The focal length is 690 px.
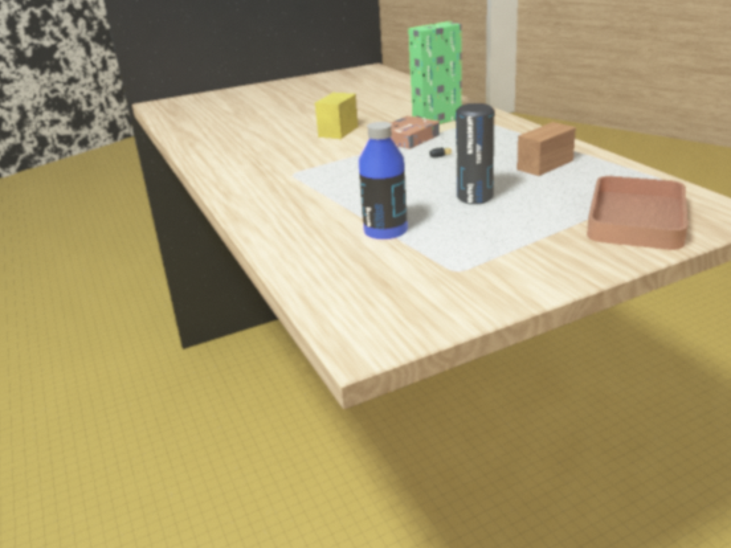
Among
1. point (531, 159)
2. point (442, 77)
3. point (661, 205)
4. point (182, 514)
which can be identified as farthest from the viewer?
point (182, 514)

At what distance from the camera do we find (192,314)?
1.85 m

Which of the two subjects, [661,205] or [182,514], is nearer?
[661,205]

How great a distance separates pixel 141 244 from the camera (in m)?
2.47

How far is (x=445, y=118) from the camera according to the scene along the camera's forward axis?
1290 millimetres

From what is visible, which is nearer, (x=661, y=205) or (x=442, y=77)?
(x=661, y=205)

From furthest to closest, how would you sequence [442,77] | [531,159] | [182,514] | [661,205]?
[182,514] > [442,77] > [531,159] > [661,205]

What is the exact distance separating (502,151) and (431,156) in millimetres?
124

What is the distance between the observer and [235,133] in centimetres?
132.4

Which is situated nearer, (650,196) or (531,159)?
(650,196)

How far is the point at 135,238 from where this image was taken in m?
2.51

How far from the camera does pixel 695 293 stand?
1.95 meters

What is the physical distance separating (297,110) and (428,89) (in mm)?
322

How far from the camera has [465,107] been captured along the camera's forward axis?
91.4 centimetres

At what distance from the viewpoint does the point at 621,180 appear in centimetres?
94.6

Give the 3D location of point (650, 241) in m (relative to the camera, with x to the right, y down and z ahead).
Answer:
(0.343, -0.039, 0.813)

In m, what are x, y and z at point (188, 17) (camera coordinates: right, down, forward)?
(-0.397, -0.575, 1.528)

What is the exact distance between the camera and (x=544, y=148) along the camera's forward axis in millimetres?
1019

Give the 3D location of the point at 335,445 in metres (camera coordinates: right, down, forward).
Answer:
(-0.064, 0.373, 1.529)

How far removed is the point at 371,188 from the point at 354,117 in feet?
1.54

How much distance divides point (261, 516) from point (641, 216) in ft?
3.03

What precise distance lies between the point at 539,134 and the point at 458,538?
2.472ft

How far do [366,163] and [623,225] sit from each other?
1.052 feet
